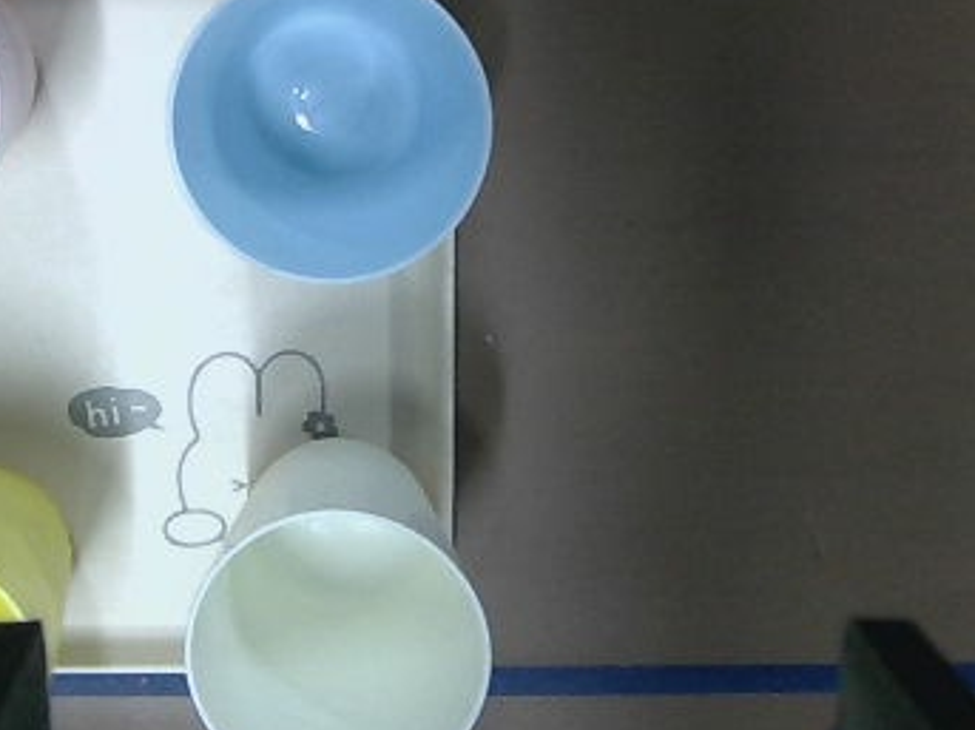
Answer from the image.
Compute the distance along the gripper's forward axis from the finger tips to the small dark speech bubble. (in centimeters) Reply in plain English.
The small dark speech bubble is 24.2 cm ahead.
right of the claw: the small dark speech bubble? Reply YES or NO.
NO.
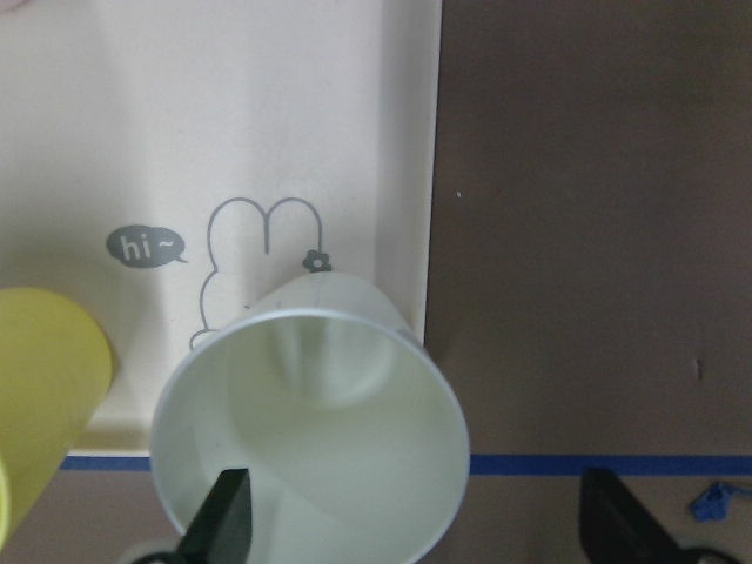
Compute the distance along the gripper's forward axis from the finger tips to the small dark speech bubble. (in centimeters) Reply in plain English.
The small dark speech bubble is 4.7 cm ahead.
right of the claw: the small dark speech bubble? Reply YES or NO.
NO.
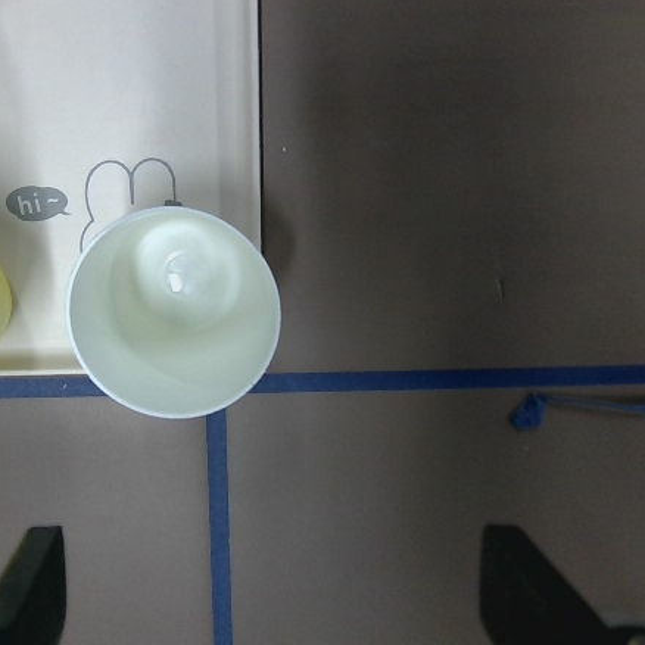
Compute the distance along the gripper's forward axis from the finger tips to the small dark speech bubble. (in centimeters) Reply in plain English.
The small dark speech bubble is 16.6 cm ahead.
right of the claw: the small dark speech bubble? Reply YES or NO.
NO.
